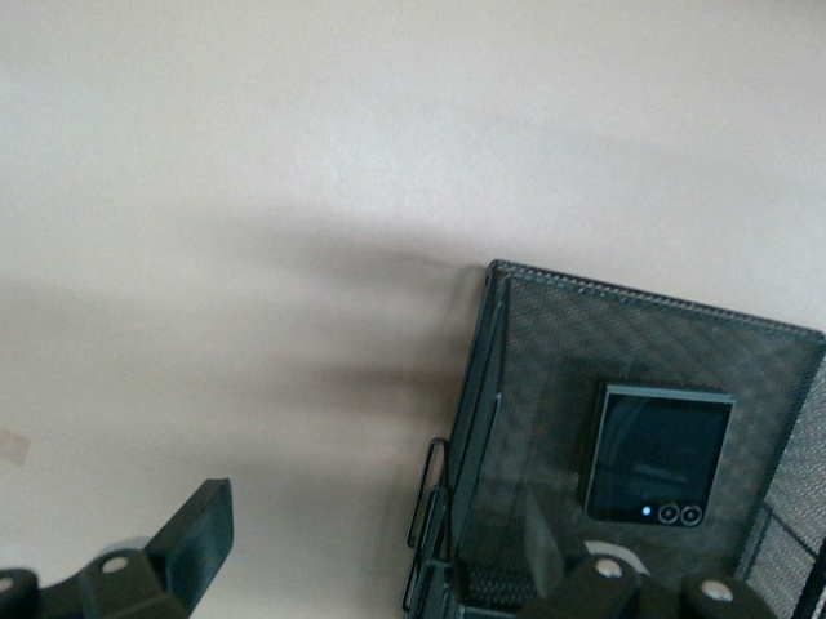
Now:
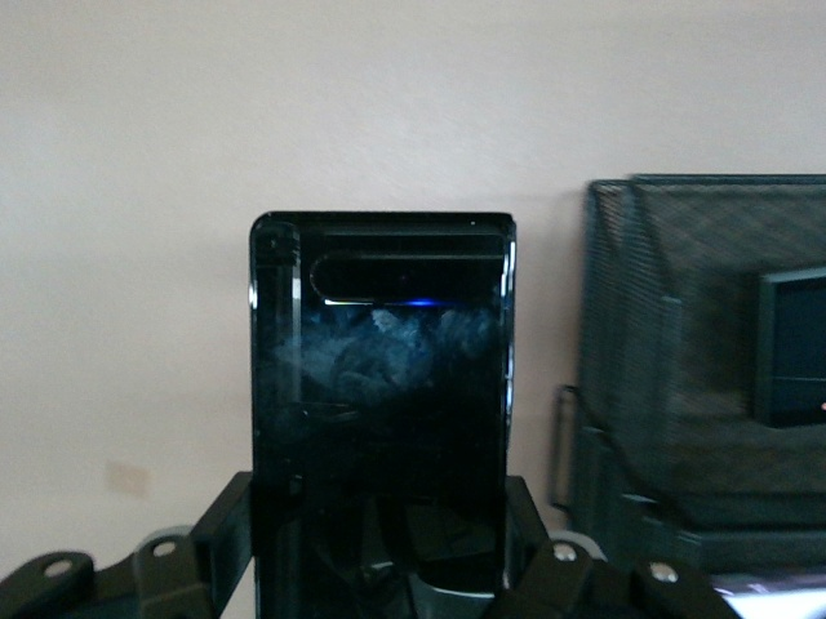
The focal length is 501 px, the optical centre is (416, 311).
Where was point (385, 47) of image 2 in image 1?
[332, 97]
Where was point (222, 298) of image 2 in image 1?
[136, 291]
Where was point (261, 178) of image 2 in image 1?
[194, 190]
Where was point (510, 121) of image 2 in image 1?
[433, 190]
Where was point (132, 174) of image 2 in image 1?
[71, 158]
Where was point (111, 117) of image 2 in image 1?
[62, 101]
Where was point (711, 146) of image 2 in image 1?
[608, 252]
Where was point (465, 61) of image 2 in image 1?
[402, 127]
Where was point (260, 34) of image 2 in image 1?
[219, 59]
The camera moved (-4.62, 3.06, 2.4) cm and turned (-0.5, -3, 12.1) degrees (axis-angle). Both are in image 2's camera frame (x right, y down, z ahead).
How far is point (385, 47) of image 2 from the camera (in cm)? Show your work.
In image 1: (332, 97)
Lens distortion: small
Without the rotation = (332, 97) rotated by (0.5, 3, -12.1) degrees = (315, 113)
Shift in x = 315 - 385 = -70 px
Pixels from centre = 315 - 416 = -101 px
Depth = (focal length * move right - pixels from centre * move ahead) / shift = (501 * (-4.62) - (-101) * 2.4) / (-70) = (-2314.62 - (-242.4)) / (-70) = -2072.22 / (-70) = 29.6 cm
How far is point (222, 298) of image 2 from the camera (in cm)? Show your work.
In image 1: (136, 291)
Lens distortion: small
Without the rotation = (136, 291) rotated by (0.5, 3, -12.1) degrees = (171, 342)
Shift in x = 171 - 222 = -51 px
Pixels from centre = 171 - 416 = -245 px
Depth = (focal length * move right - pixels from centre * move ahead) / shift = (501 * (-4.62) - (-245) * 2.4) / (-51) = (-2314.62 - (-588)) / (-51) = -1726.62 / (-51) = 33.9 cm
